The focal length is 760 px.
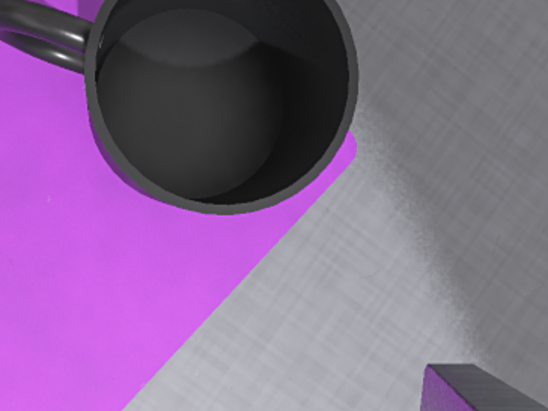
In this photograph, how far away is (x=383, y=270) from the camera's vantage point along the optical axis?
32.3 centimetres

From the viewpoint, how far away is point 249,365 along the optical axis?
311 millimetres

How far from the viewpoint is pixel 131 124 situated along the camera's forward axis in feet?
0.96

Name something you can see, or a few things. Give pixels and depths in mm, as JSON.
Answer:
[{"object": "mug", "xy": [205, 73], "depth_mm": 298}]

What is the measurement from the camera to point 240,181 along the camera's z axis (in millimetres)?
303

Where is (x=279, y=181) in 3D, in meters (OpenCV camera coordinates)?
(0.002, -0.008, 0.247)

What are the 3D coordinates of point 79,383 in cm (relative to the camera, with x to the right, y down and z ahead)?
(-7.7, 7.0, 29.5)

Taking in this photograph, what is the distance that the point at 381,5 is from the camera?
31.9cm

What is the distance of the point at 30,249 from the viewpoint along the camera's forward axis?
11.37 inches

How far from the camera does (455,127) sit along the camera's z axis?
32.8 cm

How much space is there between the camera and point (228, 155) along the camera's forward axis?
0.30 m
